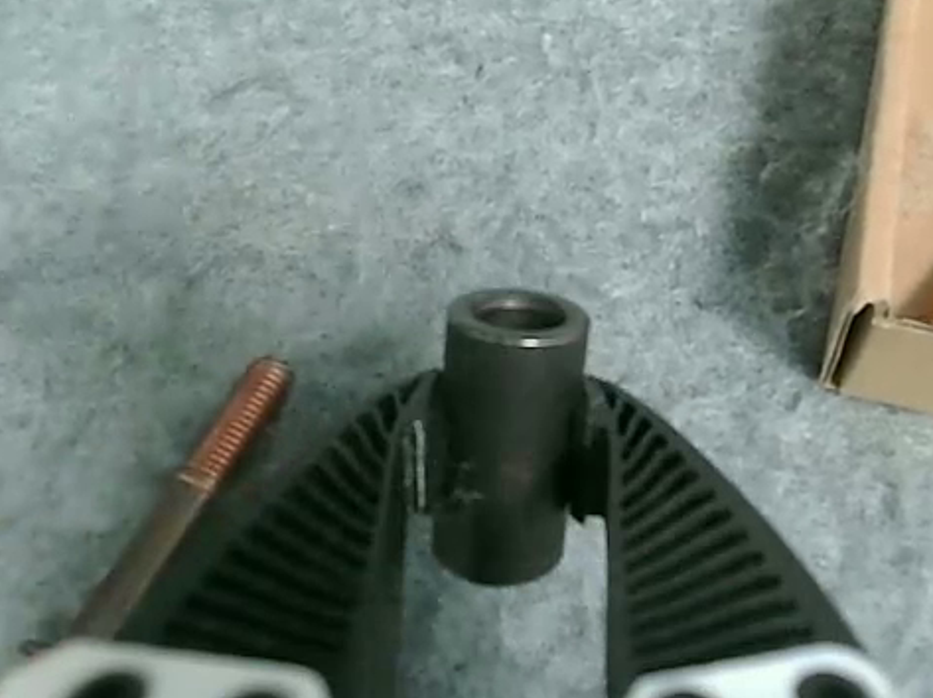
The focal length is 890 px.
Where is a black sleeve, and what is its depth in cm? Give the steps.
Location: (515, 497)
Opposite edges: (489, 583), (519, 293)
Size in the image = √((519 − 489)² + (583 − 293)²) = 292 px
Real size ≈ 4.1 cm
Distance = focal length × real size / size in the image = 890 × 4.1 / 292 = 12.5 cm
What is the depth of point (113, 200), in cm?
21.3
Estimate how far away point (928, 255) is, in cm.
18.4
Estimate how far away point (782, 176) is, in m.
0.198
